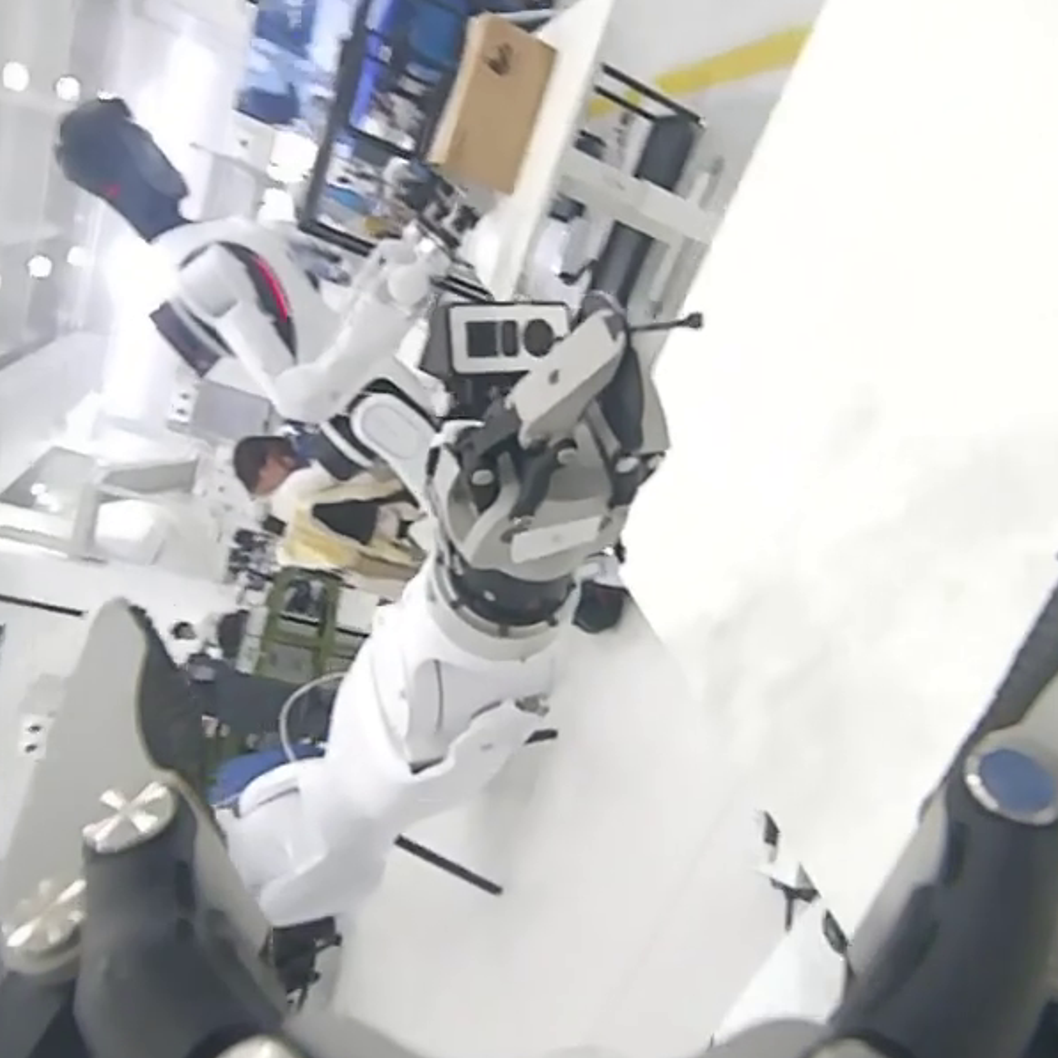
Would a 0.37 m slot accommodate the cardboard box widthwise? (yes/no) Yes.
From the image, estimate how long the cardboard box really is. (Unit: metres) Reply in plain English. About 0.33 m, I think.
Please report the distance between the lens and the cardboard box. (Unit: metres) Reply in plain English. It's 1.65 m away.
